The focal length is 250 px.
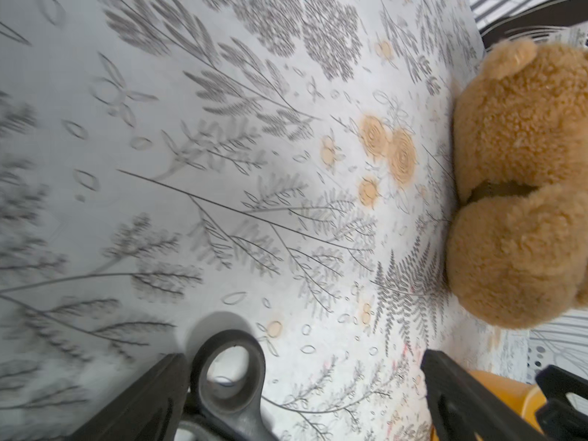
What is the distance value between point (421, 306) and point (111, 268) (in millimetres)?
241

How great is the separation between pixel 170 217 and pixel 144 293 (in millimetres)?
28

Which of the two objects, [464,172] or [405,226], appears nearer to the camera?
[405,226]

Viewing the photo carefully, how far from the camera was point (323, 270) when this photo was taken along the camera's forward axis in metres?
0.152

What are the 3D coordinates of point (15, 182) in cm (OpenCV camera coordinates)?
(-8.0, -1.0, 7.4)

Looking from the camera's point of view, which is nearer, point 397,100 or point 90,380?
point 90,380

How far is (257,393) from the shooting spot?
120mm

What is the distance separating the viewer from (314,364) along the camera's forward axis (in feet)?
0.484

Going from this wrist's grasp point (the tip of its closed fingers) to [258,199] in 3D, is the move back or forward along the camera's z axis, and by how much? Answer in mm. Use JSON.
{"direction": "forward", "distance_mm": 29}

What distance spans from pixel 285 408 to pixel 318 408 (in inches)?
1.10

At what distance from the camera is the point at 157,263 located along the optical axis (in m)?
0.096

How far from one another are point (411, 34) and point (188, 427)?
29.7cm

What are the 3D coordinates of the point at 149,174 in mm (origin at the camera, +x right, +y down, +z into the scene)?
(-54, -16, 95)

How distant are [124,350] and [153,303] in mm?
17

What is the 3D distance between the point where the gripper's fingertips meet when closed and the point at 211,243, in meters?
0.059

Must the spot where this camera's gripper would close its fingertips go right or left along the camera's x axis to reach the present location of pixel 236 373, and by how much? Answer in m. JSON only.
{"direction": "left", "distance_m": 0.029}

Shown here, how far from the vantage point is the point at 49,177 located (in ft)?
0.257

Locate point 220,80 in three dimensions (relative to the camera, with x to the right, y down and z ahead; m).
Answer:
(-0.032, -0.058, 0.111)

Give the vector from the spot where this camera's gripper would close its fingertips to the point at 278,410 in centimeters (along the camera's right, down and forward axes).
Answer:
(-1.1, 4.3, 3.6)

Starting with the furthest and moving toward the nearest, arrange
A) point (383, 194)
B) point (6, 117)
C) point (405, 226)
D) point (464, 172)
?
point (464, 172) > point (405, 226) > point (383, 194) > point (6, 117)

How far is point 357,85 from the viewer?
171 millimetres

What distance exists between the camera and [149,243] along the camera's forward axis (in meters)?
0.095

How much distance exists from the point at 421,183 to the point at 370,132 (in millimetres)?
85

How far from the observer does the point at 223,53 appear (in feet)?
0.368

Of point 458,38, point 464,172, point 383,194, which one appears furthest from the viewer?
point 458,38

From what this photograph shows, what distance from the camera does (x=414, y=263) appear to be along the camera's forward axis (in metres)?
0.223

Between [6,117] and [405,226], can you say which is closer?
[6,117]
